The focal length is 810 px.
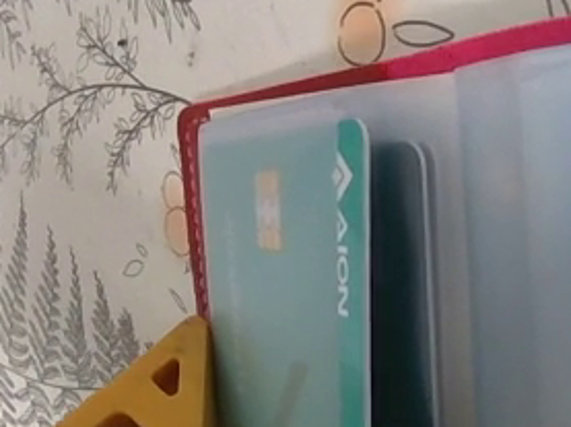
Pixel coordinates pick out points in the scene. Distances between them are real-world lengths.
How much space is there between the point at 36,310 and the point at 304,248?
13.3cm

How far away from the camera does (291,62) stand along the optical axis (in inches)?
5.03

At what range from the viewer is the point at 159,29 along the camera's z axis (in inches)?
6.20

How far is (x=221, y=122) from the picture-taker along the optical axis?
0.135 m

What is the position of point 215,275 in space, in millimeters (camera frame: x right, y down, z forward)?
(-11, 10, 137)

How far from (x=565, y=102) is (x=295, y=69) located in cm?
5.3

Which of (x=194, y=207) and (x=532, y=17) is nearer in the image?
(x=532, y=17)

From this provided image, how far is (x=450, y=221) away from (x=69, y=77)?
11.9cm

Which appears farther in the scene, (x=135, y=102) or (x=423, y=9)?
(x=135, y=102)

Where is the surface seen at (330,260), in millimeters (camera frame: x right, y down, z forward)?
(6, 6, 106)

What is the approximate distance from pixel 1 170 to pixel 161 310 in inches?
3.42

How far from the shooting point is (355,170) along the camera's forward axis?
0.331 feet

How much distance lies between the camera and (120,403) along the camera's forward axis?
126mm

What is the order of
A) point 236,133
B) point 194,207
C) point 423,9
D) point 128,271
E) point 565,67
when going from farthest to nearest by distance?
point 128,271
point 194,207
point 236,133
point 423,9
point 565,67

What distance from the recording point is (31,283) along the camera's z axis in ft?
0.735

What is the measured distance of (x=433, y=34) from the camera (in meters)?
0.105

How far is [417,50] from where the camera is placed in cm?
10.7

